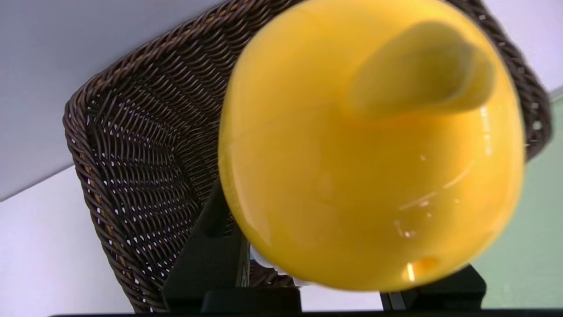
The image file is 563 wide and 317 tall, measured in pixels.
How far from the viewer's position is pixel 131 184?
0.221m

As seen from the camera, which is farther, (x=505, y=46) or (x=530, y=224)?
(x=530, y=224)

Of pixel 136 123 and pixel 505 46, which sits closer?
pixel 505 46

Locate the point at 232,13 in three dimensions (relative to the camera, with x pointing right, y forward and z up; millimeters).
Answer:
(-36, 210, 109)

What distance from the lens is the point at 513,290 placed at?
0.771 ft

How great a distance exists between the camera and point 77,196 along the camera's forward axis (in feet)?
1.037

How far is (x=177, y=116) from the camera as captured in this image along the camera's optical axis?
27.9 centimetres

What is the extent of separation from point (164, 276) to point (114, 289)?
0.134 metres

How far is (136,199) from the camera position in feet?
0.713

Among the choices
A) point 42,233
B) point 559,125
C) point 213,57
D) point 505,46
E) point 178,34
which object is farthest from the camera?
point 42,233

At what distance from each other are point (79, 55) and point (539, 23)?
416mm

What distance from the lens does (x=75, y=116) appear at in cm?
21.1

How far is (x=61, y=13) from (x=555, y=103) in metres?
0.398

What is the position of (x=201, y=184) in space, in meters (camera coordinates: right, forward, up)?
(-0.079, 0.284, -0.024)

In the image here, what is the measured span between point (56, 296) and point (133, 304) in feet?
0.621

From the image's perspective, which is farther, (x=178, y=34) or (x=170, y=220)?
(x=170, y=220)

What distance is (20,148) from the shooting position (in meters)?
0.265

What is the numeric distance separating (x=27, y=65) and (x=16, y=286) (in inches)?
10.06

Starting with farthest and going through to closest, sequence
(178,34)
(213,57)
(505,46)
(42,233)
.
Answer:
(42,233) → (213,57) → (178,34) → (505,46)

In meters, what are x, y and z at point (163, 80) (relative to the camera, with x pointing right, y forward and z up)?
(-0.097, 0.234, 0.066)

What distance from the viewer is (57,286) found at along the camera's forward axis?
29.8 centimetres

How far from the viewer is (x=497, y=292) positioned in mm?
236

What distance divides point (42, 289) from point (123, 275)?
0.664 feet
